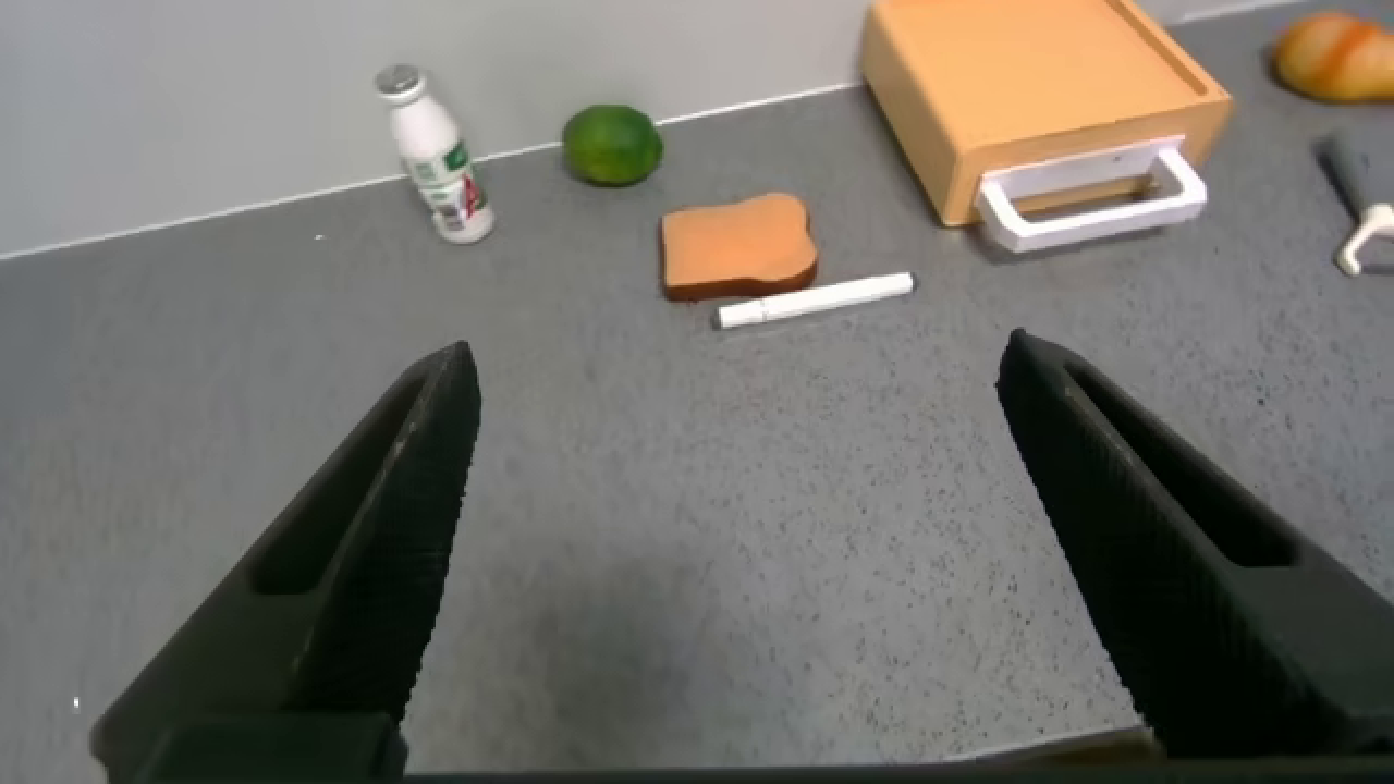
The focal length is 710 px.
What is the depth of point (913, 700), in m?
0.370
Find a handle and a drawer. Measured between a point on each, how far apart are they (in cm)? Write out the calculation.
Handle: at (1155, 160), depth ~ 50.9 cm
Drawer: at (1048, 101), depth ~ 51.0 cm
Offset in the image plane ~ 8.9 cm
Depth offset = 51.0 - 50.9 = 0.1 cm
Distance = sqrt(offset in the image plane**2 + depth offset**2) = sqrt(8.9**2 + 0.1**2) = 8.9 cm
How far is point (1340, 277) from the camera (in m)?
0.485
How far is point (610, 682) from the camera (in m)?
0.392
